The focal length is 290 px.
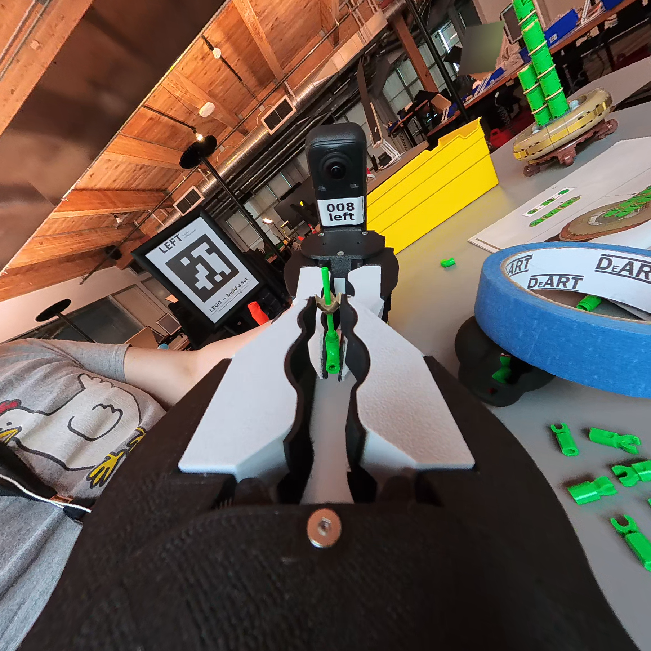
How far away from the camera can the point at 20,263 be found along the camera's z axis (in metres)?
4.600

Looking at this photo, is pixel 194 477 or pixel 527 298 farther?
pixel 527 298

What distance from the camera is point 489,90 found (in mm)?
2549

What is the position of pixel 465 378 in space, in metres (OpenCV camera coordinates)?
(0.078, 0.030, 0.160)

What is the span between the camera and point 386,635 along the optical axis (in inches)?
1.54

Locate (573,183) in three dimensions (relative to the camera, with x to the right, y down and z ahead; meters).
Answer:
(0.266, -0.152, 0.309)

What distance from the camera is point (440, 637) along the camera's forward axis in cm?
3.9

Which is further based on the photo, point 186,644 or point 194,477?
point 194,477

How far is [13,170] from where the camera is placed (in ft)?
8.739

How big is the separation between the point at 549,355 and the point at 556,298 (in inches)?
4.67

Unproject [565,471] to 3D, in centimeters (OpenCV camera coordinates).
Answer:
(10.2, 6.2, 12.1)

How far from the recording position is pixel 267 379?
87 millimetres

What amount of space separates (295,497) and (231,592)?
0.183m

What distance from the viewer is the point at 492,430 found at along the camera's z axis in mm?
71

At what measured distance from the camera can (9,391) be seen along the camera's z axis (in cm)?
30.9

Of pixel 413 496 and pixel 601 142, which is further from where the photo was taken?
pixel 601 142

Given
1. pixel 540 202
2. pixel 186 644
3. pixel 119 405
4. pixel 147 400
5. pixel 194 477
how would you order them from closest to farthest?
1. pixel 186 644
2. pixel 194 477
3. pixel 540 202
4. pixel 119 405
5. pixel 147 400

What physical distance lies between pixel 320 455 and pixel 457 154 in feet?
1.560

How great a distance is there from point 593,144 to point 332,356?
1.463 feet

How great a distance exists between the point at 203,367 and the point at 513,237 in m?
0.427

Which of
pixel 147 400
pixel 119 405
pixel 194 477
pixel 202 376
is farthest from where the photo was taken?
pixel 202 376

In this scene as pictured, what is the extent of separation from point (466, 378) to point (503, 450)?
100 millimetres

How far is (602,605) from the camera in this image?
4.4 cm
